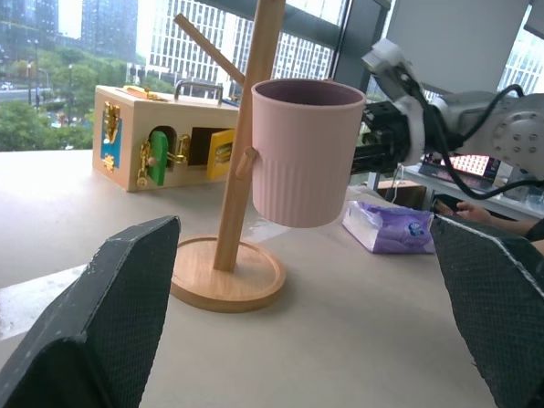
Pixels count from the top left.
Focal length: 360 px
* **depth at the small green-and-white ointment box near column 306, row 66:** No small green-and-white ointment box in this image
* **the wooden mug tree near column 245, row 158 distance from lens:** 281 mm
